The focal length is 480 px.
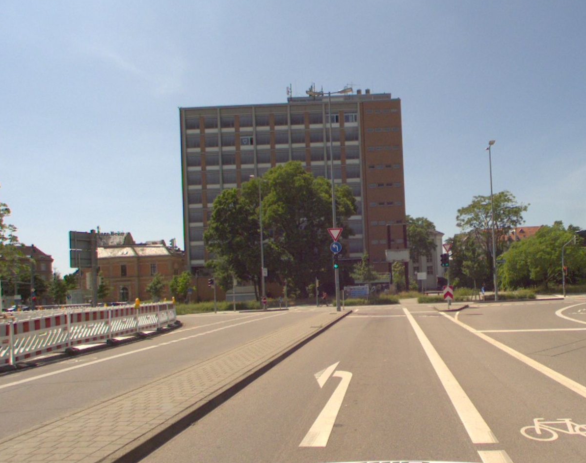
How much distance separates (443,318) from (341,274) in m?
46.8

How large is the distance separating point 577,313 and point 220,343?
15.9 metres

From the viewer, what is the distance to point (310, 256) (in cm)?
6661

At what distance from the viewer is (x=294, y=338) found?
13.2m

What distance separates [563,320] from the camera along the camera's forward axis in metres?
16.8

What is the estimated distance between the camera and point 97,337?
15381mm

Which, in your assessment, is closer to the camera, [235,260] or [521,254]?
[521,254]

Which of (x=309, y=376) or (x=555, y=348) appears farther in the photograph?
(x=555, y=348)

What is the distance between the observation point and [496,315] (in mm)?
20378

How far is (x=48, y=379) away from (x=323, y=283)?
5636 centimetres

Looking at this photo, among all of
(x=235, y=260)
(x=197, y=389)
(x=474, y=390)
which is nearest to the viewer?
(x=474, y=390)

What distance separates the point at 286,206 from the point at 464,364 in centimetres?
5794

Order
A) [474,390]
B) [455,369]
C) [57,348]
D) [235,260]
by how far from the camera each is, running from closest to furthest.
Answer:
[474,390]
[455,369]
[57,348]
[235,260]

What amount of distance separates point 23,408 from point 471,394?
6.17 metres

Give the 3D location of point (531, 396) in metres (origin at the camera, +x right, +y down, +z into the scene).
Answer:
(3.17, 2.15, 5.70)

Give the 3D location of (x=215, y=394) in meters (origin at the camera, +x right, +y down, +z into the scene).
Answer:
(-1.00, 2.16, 6.52)

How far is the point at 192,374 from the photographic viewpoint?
26.6 ft

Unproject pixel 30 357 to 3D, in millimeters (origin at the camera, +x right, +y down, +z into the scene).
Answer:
(-6142, 3063, 12657)

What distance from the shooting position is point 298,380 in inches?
303

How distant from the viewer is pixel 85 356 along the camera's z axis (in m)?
13.9

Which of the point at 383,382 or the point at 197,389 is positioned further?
the point at 383,382

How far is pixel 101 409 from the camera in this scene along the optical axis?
6.01 meters

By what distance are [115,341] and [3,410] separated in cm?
915
